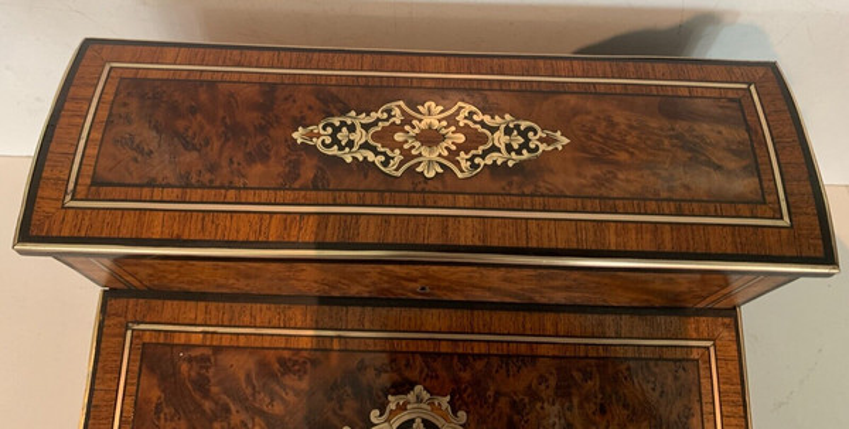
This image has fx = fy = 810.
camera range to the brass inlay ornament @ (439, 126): 349 millimetres
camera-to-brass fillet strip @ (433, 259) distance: 323 millimetres
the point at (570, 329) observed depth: 375 millimetres
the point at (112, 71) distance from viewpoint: 355 millimetres
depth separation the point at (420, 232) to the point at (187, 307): 51 millimetres
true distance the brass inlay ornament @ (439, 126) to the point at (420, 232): 52 millimetres
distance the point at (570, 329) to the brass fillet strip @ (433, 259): 90 millimetres
